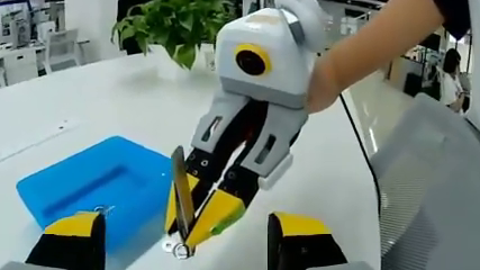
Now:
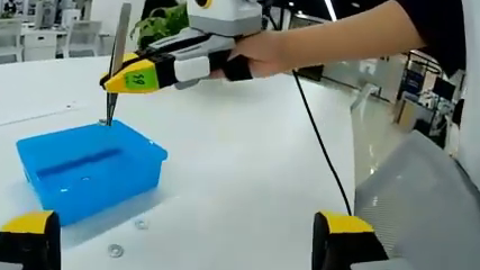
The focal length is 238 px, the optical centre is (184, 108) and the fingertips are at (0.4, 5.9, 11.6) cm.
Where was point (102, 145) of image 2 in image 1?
[106, 167]
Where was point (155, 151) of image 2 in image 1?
[160, 161]
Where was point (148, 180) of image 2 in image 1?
[163, 196]
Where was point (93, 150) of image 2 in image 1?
[98, 174]
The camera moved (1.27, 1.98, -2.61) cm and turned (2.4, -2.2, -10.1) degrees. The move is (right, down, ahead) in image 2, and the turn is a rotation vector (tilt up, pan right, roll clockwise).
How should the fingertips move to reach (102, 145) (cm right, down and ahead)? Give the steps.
Match in image 1: (106, 167)
Lens distortion: small
With the camera's turn undone = (106, 167) rotated by (-2.4, 2.2, 10.1) degrees = (105, 163)
Shift in y = 163 - 145 = 18 px
Pixels from centre = 163 - 108 = 55 px
Depth = (focal length · move down - pixels from centre · move ahead) / shift = (238 · 1.98 - 55 · (-2.61)) / 18 = (471.24 - (-143.55)) / 18 = 614.79 / 18 = 34.2 cm
Right of the camera ≈ -12.4 cm
Down from the camera ≈ 5.6 cm
From the fingertips = (right, down, depth) - fingertips = (-12.4, 5.6, 34.2) - (0.4, 5.9, 11.6) = (-12.8, -0.3, 22.6) cm
If I closed now, would that point be between the fingertips? no
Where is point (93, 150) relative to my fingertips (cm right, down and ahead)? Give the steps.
Match in image 1: (98, 174)
Lens distortion: too large to triangulate
Depth ≈ 33.8 cm
Right of the camera ≈ -13.7 cm
Down from the camera ≈ 6.3 cm
From the fingertips = (right, down, depth) - fingertips = (-13.7, 6.3, 33.8) - (0.4, 5.9, 11.6) = (-14.1, 0.4, 22.2) cm
If I closed now, would that point be between the fingertips? no
